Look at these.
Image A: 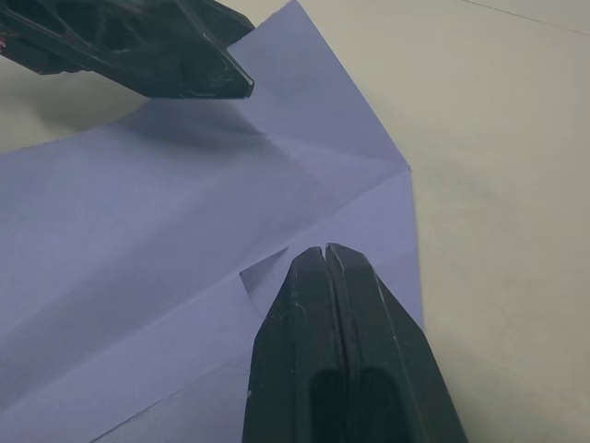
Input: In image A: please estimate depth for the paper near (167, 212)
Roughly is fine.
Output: 12 cm
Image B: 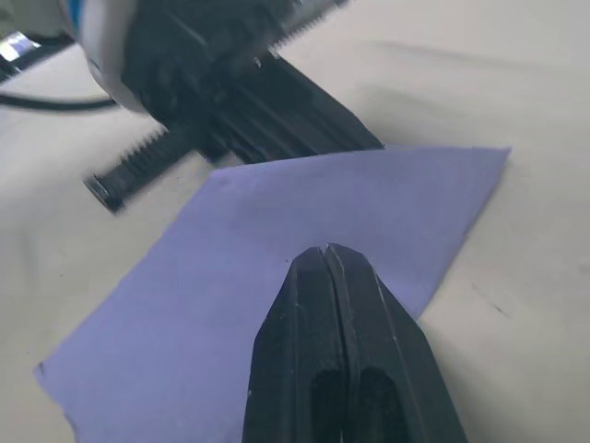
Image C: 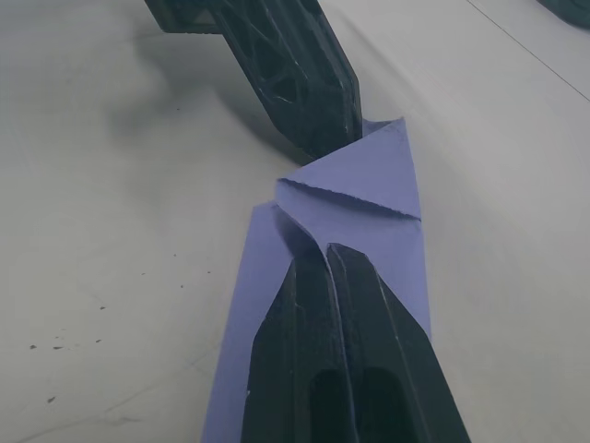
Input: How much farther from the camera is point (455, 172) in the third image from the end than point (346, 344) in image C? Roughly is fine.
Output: 8 cm
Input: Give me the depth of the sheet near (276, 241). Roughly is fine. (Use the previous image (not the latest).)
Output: 12 cm
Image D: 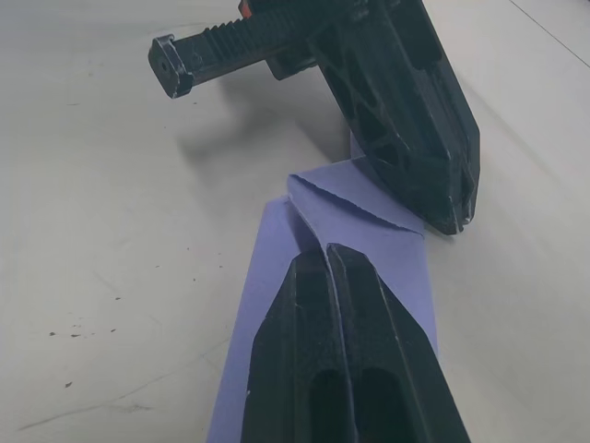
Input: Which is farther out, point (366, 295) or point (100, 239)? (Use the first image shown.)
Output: point (100, 239)
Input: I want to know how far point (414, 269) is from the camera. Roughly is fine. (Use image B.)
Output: 9 cm
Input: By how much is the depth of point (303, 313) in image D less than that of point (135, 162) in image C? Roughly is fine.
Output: 6 cm
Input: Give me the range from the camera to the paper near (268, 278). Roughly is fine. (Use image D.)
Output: 10 cm
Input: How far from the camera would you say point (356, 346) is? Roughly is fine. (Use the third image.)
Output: 6 cm
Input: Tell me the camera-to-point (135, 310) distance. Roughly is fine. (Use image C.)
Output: 10 cm
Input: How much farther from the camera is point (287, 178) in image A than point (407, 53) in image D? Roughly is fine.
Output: 2 cm
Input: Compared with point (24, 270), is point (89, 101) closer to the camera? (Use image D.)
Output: no
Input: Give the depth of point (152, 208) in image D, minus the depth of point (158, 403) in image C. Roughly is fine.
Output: 2 cm
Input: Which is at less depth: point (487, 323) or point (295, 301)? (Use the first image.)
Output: point (295, 301)
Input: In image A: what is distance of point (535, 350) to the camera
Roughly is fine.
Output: 10 cm
